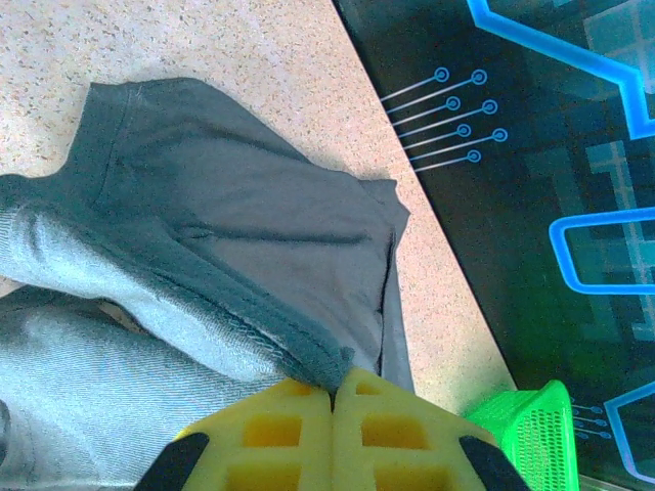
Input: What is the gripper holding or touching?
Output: The gripper's yellow fingers appear to be pinching a piece of grey fabric.
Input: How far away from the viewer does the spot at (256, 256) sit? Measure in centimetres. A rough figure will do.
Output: approx. 37 centimetres
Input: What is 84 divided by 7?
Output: 12
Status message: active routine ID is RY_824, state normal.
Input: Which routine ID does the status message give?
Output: The active routine ID is RY_824.
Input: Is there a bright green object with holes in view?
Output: Yes, there is
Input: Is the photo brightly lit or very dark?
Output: Brightly lit
